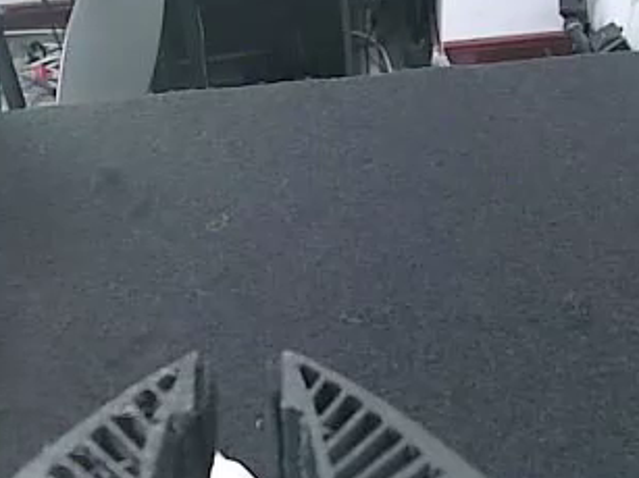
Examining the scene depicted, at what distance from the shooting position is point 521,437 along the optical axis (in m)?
0.278

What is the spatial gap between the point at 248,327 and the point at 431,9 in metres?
1.324

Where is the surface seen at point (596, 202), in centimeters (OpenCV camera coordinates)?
(10.2, -1.4, 35.3)

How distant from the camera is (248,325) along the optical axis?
1.044 feet

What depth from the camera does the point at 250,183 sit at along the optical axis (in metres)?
0.377

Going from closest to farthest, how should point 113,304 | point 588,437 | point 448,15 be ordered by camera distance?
point 588,437, point 113,304, point 448,15

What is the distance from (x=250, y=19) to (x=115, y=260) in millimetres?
1179

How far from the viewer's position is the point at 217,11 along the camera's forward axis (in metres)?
1.466

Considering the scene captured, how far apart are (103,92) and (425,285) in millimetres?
396

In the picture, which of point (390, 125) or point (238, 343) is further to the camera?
point (390, 125)

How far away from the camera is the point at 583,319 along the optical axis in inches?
12.21

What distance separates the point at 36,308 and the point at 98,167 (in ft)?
0.277

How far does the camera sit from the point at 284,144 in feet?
1.301

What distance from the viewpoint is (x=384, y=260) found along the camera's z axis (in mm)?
337

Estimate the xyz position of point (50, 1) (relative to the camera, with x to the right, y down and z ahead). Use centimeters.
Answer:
(-50.8, -45.1, 176.7)

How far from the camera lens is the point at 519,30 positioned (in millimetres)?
1502

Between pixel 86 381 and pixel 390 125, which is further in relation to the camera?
pixel 390 125

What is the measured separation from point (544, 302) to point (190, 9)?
112.3 centimetres

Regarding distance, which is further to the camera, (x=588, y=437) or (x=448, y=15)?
(x=448, y=15)

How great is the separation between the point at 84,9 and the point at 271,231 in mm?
430

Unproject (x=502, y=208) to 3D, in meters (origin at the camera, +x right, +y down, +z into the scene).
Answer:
(0.068, -0.011, 0.354)

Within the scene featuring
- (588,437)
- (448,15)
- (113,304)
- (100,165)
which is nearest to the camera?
(588,437)

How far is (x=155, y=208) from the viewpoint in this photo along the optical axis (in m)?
0.371
